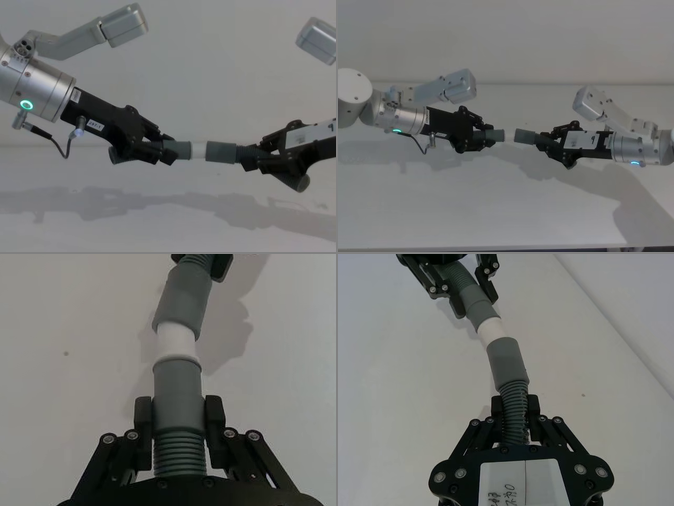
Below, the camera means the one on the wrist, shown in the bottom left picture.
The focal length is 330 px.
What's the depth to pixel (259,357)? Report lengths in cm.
Close to 27.0 centimeters.
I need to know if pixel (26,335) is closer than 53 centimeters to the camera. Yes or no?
yes
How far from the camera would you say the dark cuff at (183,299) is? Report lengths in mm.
Depth: 168 millimeters.
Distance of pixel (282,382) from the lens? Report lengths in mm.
That's 256 millimeters.
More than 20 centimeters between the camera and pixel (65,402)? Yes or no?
yes
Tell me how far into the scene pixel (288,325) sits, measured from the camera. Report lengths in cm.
The camera is 28.3 centimeters from pixel (288,325).
